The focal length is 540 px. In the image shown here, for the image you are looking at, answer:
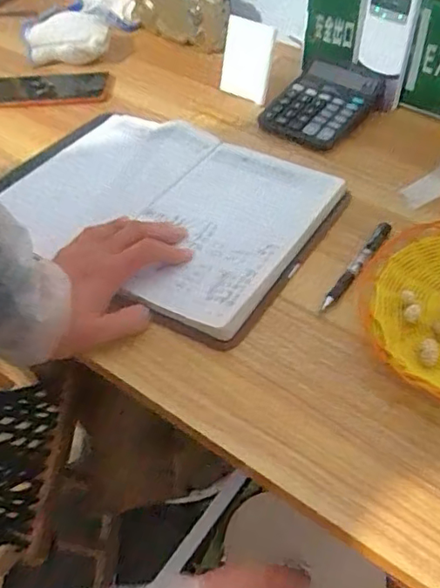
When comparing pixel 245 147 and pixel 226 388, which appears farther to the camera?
pixel 245 147

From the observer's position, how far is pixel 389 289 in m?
0.486

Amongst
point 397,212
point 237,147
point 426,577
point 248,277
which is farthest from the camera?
point 237,147

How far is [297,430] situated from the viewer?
1.386 feet

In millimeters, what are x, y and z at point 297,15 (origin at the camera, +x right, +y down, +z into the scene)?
(121, -412, 794)

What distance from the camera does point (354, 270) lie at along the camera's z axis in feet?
1.709

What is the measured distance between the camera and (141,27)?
937mm

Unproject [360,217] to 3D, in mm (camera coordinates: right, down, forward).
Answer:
(160, -85, 583)

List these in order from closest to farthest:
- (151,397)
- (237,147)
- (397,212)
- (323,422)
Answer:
(323,422) < (151,397) < (397,212) < (237,147)

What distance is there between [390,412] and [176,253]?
25.3 cm

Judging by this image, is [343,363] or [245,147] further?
[245,147]

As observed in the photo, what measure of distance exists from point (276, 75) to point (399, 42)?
274 mm

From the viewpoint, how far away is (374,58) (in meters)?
0.698

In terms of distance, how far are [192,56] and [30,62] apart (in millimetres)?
237

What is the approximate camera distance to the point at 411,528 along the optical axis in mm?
356

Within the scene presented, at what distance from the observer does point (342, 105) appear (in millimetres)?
699

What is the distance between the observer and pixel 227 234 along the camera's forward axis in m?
0.568

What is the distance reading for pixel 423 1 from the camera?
0.623 meters

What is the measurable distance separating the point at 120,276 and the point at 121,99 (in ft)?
1.385

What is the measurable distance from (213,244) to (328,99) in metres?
0.300

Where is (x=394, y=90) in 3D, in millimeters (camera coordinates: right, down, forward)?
(242, -279, 707)

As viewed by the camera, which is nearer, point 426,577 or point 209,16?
point 426,577

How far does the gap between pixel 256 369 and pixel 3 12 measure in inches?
33.12
